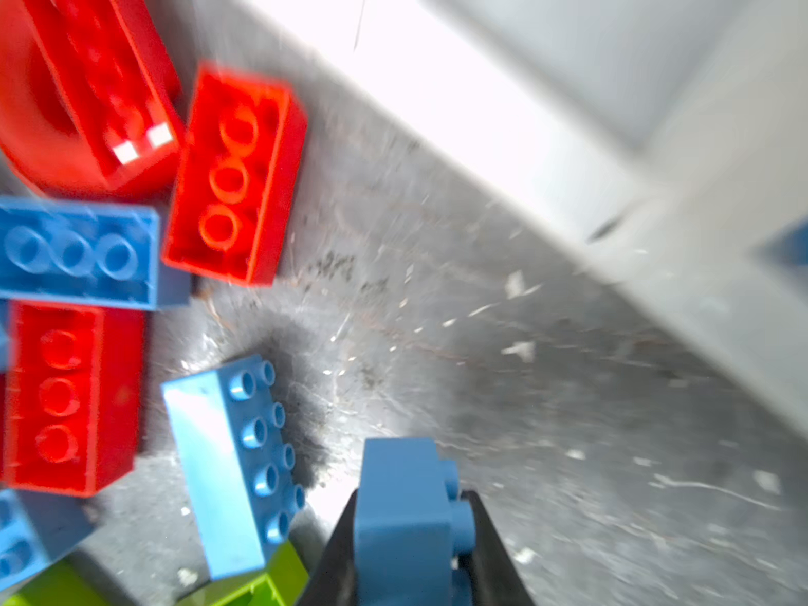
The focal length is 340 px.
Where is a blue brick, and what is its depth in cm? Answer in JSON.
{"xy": [225, 414], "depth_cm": 11.3}
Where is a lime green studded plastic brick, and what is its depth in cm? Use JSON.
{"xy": [259, 594], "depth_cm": 12.8}
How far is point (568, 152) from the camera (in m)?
0.09
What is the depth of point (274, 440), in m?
0.14
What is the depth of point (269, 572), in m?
0.13
